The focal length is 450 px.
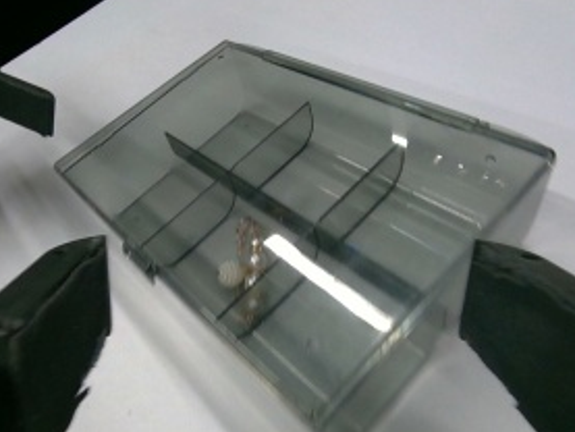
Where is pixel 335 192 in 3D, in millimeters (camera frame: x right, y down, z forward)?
(23, -12, 233)

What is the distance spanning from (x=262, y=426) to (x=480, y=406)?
77 millimetres

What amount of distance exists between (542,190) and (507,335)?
0.10 m

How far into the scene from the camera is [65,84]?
38.7 cm

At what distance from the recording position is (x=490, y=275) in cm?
8.7

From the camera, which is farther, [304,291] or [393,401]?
[304,291]

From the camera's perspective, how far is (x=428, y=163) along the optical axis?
0.680 feet

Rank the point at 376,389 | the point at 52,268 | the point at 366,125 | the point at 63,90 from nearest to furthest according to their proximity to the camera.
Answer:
the point at 52,268 < the point at 376,389 < the point at 366,125 < the point at 63,90

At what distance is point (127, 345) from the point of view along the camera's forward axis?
205 mm

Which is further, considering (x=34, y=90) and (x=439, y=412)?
(x=34, y=90)

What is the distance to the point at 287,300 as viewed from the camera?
199mm

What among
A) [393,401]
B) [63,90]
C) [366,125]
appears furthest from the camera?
[63,90]

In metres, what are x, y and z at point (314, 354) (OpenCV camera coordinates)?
(0.010, 0.055, 0.181)

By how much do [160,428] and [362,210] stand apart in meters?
0.13

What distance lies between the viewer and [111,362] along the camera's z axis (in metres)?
0.20

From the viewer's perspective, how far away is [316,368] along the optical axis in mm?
178

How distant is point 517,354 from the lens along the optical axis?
0.265ft

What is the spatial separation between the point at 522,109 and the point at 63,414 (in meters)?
0.25

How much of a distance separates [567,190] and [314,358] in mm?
131

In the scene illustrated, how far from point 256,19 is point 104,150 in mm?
198

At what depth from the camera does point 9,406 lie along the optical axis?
6.0 cm

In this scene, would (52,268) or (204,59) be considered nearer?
(52,268)

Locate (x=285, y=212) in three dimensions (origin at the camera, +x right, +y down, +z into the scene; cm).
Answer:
(-0.2, -0.1, 20.5)
